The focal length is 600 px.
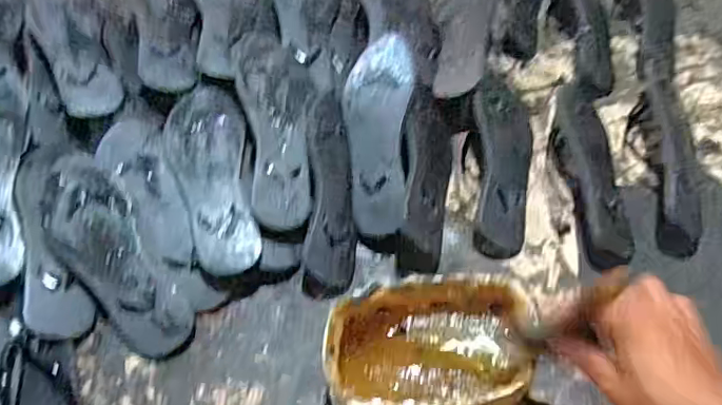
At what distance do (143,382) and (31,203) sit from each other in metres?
0.23

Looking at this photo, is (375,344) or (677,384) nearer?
(677,384)

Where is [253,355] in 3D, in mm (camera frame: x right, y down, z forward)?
(-112, 160, 634)

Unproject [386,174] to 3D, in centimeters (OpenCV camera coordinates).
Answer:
(2.9, -3.2, 67.7)

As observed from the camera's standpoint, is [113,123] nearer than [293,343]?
No

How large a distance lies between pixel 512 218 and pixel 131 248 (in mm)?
417

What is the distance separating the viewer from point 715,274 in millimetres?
649

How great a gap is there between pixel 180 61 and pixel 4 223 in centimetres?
26.9

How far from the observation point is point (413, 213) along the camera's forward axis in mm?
650

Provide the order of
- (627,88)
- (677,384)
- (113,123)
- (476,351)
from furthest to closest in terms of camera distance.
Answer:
1. (627,88)
2. (113,123)
3. (476,351)
4. (677,384)

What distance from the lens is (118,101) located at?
72.5 centimetres

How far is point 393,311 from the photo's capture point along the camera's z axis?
1.982 feet

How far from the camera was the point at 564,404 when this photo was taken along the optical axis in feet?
1.97

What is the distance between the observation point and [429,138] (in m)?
0.71

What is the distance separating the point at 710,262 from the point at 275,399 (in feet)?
1.62

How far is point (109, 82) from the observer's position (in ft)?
2.41

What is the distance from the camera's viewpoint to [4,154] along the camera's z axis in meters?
0.67

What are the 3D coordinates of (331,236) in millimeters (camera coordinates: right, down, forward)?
(-32, 38, 668)

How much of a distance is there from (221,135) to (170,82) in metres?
0.10

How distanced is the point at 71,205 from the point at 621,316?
0.55 m

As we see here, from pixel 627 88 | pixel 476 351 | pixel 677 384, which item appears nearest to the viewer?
pixel 677 384

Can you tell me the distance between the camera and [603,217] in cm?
64.2

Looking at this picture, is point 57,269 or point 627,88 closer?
point 57,269
